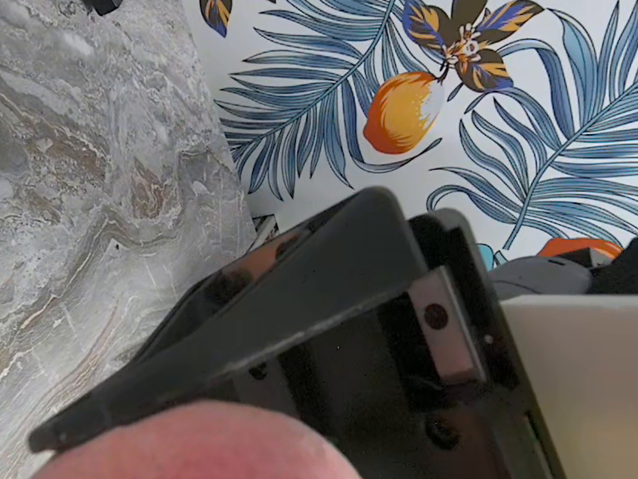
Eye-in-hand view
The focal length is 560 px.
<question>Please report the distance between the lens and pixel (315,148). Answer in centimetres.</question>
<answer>68.4 cm</answer>
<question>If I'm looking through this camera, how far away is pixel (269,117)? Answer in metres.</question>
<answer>0.682 m</answer>
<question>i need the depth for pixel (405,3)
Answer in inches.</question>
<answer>24.4 in</answer>
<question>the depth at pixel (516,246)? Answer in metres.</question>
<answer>0.680 m</answer>
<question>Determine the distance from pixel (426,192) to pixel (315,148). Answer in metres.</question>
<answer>0.132 m</answer>
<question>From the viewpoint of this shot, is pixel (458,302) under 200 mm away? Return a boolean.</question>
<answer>true</answer>
